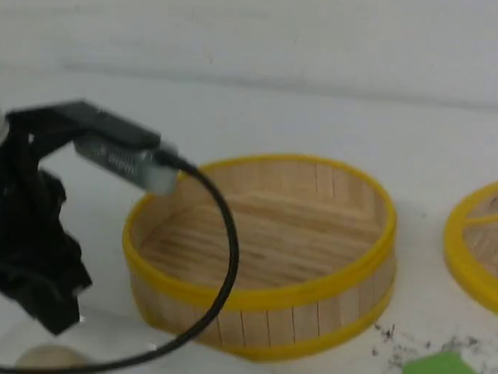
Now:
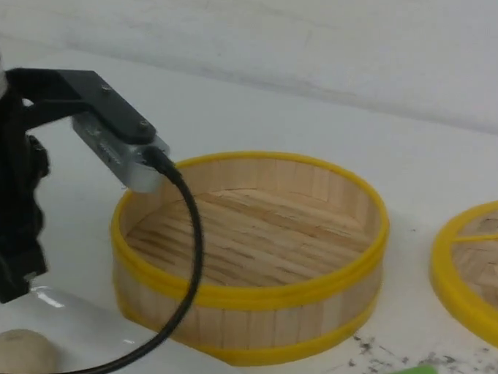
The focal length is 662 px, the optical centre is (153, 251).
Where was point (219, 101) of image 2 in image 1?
[221, 105]
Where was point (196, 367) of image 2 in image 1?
[219, 367]
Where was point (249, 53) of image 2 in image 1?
[246, 55]
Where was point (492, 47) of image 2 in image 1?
[487, 28]
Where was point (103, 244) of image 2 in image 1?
[119, 256]
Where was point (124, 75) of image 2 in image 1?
[125, 88]
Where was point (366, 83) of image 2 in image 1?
[365, 75]
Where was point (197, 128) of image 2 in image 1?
[202, 134]
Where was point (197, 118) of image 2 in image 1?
[201, 124]
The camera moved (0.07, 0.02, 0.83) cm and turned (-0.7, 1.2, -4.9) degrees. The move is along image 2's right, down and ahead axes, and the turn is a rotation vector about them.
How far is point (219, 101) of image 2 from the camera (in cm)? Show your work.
Same point in image 1: (221, 105)
Lens distortion: small
With the camera's turn undone = (221, 105) rotated by (0.7, -1.2, 4.9) degrees = (220, 103)
Disparity in y = 103 - 101 = 2 px, too small to triangulate
Depth ≈ 80.1 cm
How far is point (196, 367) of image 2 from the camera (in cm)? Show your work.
Same point in image 1: (219, 367)
Lens distortion: small
With the camera's turn undone = (219, 367) rotated by (0.7, -1.2, 4.9) degrees = (195, 363)
Disparity in y = 363 - 367 = -4 px, too small to triangulate
Depth ≈ 43.5 cm
